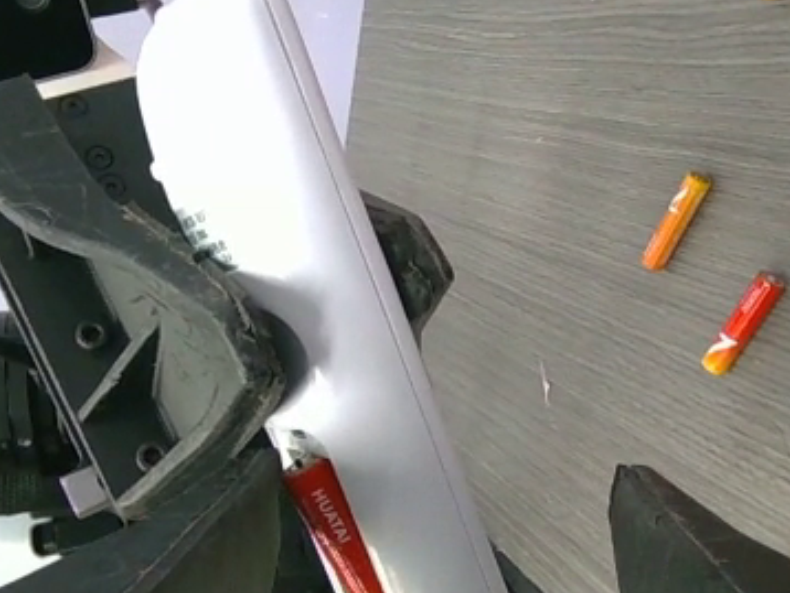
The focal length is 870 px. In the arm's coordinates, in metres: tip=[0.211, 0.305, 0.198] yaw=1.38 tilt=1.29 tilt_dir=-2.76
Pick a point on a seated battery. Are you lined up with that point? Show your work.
Seated battery: at (343, 558)
Where the gripper would land if lowered straight down: (444, 473)
Error right in the picture ~ -0.003 m
Error up in the picture ~ -0.014 m
Picture right, in the arm's axes = (cos(yaw), sin(yaw)) = (cos(1.38), sin(1.38)) = (0.190, 0.982)
Picture up, in the arm's axes = (-sin(yaw), cos(yaw)) = (-0.982, 0.190)
Move = error right * picture right + error up * picture up = -0.003 * (0.190, 0.982) + (-0.014) * (-0.982, 0.190) = (0.013, -0.006) m
Target = tip + move = (0.211, 0.305) + (0.013, -0.006) = (0.224, 0.299) m
Length of the move = sqrt(0.013**2 + (-0.006)**2) = 0.014 m
Lined up (within 0.02 m)? 0.014 < 0.02, so yes
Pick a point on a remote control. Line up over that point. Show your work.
Remote control: at (241, 117)
Where the gripper would land if lowered straight down: (444, 473)
Error right in the picture ~ 0.012 m (as if seen from straight overhead; perspective puts the point's pixel left of the landing spot)
Error up in the picture ~ 0.052 m
Picture right, in the arm's axes = (cos(yaw), sin(yaw)) = (cos(1.38), sin(1.38)) = (0.190, 0.982)
Picture up, in the arm's axes = (-sin(yaw), cos(yaw)) = (-0.982, 0.190)
Move = error right * picture right + error up * picture up = 0.012 * (0.190, 0.982) + 0.052 * (-0.982, 0.190) = (-0.049, 0.022) m
Target = tip + move = (0.211, 0.305) + (-0.049, 0.022) = (0.162, 0.327) m
Length of the move = sqrt((-0.049)**2 + 0.022**2) = 0.054 m
Lined up before moving (within 0.02 m)? 0.054 >= 0.02, so no
